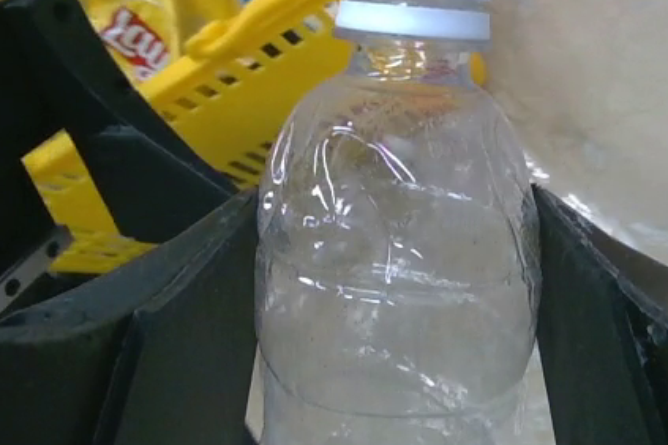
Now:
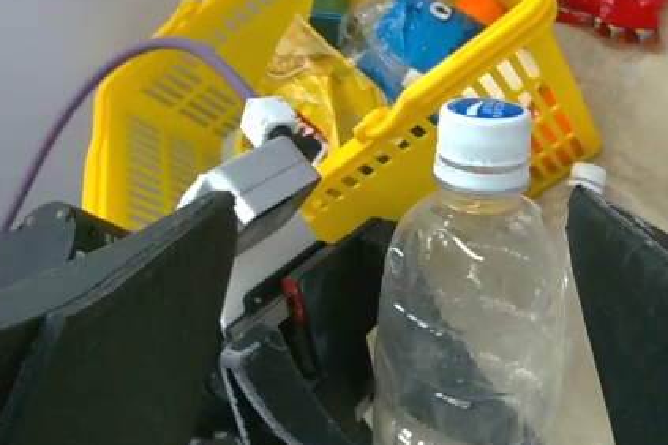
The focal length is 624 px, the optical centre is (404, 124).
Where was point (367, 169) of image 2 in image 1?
[208, 90]
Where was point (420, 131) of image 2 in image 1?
[274, 51]
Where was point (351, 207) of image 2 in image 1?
[191, 133]
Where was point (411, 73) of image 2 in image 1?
out of view
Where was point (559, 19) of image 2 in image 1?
out of view
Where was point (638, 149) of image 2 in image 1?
[525, 85]
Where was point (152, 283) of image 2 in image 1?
on the gripper
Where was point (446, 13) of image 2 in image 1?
out of view
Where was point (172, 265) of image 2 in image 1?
on the gripper
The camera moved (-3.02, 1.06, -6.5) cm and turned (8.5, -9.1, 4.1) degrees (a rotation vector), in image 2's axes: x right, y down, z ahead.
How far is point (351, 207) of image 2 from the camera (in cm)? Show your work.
In image 1: (191, 133)
Lens distortion: small
Corrected for the turn = (191, 133) rotated by (-8.5, 9.1, -4.1) degrees = (299, 236)
Shift in x = 299 - 351 = -52 px
Pixels from centre = 299 - 404 = -105 px
Depth = (focal length · move right - pixels from centre · move ahead) / shift = (624 · (-3.02) - (-105) · (-6.5)) / (-52) = (-1884.48 - 682.5) / (-52) = -2566.98 / (-52) = 49.4 cm
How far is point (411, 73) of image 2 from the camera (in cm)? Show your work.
In image 1: out of view, so can't triangulate
Depth by eye ≈ 52.1 cm
